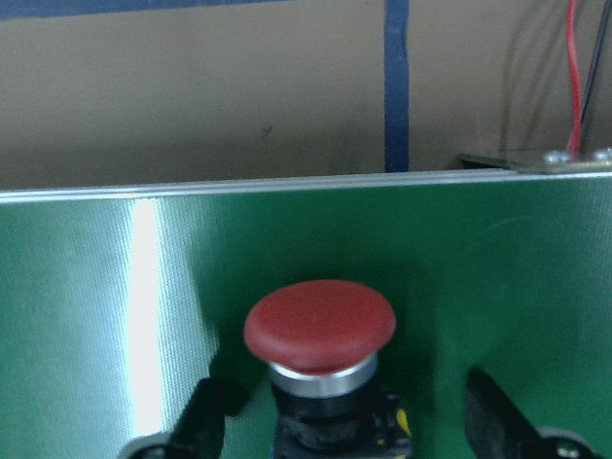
Q1. Looking at this photo, what's the depth of the spot at pixel (505, 27), in cm?
A1. 18.5 cm

Q2. Looking at this photo, what's the depth of the spot at pixel (9, 79), in cm?
A2. 19.8 cm

Q3. Looking at this photo, what's the depth of the spot at pixel (333, 254), in cm?
A3. 13.7 cm

Q4. Looking at this photo, what's the depth of the spot at pixel (421, 333), in cm?
A4. 14.2 cm

Q5. Looking at this photo, what's the depth of the spot at pixel (390, 310), in cm?
A5. 12.7 cm

Q6. Looking at this photo, what's the depth of the spot at pixel (112, 431), in cm?
A6. 15.3 cm

Q7. Depth estimate for the spot at pixel (1, 149), please. Report lengths in cm.
A7. 20.4 cm

Q8. Based on this photo, what's the distance between the spot at pixel (1, 149) and the spot at pixel (390, 310), in cm?
A8. 18.8 cm

